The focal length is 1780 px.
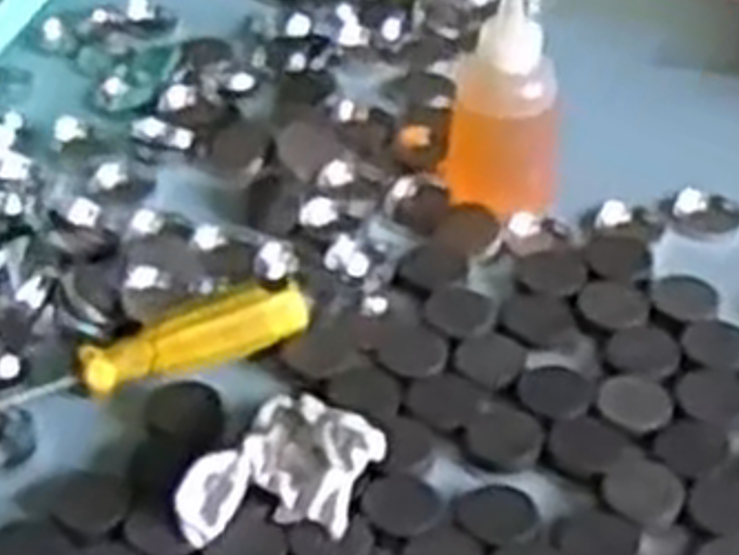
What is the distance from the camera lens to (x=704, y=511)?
72.8 cm

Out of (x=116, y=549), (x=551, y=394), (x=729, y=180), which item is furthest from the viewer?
(x=729, y=180)

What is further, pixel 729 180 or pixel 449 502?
pixel 729 180

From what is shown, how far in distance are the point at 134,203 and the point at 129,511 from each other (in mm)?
218

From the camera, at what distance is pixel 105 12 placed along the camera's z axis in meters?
1.032

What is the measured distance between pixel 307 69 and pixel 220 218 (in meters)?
0.138

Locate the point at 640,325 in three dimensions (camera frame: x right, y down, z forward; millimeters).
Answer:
(124, 22, 815)

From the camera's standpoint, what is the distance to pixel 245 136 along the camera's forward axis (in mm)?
951

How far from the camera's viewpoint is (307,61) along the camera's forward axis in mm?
992

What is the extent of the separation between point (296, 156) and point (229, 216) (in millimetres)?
56

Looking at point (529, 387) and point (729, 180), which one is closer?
point (529, 387)

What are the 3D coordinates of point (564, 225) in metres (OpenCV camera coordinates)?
(0.097, -0.026, 0.877)

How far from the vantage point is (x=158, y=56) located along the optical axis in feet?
3.326

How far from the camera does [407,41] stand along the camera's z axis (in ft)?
3.309

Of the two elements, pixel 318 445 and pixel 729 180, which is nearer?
pixel 318 445

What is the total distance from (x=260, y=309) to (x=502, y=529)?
0.159 m

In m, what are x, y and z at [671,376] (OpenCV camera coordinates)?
(0.134, 0.044, 0.789)

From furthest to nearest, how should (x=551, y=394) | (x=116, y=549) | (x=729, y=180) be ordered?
(x=729, y=180)
(x=551, y=394)
(x=116, y=549)

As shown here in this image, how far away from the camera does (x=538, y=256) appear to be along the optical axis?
0.858 meters

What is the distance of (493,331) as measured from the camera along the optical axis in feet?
2.661

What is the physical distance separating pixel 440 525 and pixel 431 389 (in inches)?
3.05

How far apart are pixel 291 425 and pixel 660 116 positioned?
12.58 inches

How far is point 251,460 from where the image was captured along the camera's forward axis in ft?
2.379
